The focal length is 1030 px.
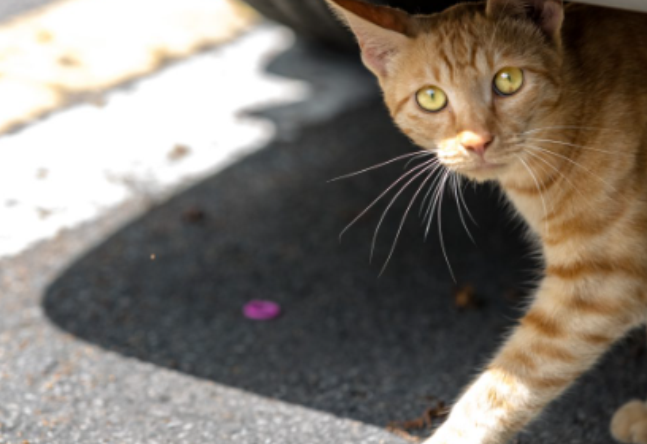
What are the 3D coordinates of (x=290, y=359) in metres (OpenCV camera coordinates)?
(-0.08, 0.35, 2.62)

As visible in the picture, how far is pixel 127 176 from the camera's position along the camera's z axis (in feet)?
11.4

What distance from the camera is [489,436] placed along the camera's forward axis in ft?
6.93

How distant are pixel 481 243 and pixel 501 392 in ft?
3.69

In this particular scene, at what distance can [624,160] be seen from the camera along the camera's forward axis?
6.97ft

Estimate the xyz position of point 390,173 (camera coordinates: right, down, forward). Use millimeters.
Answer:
(234, -168, 3593)

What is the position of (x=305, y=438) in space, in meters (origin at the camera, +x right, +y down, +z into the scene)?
(-0.04, 0.47, 2.28)

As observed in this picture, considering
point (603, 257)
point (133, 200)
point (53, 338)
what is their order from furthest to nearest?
1. point (133, 200)
2. point (53, 338)
3. point (603, 257)

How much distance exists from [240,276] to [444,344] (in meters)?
0.66

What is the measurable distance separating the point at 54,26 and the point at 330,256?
2.01m

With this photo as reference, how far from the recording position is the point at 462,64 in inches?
84.0

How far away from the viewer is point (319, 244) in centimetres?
319

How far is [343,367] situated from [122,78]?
1.96 m

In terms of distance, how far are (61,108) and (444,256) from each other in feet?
5.41

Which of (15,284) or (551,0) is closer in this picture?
(551,0)

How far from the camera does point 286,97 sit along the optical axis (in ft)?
13.4

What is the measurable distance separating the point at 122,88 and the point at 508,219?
162 centimetres

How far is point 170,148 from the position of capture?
366 centimetres

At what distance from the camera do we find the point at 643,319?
217 cm

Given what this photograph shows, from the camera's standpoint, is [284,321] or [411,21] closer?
[411,21]

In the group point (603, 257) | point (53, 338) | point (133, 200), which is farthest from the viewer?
point (133, 200)

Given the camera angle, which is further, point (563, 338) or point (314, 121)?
point (314, 121)

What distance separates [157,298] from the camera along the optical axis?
2.89m
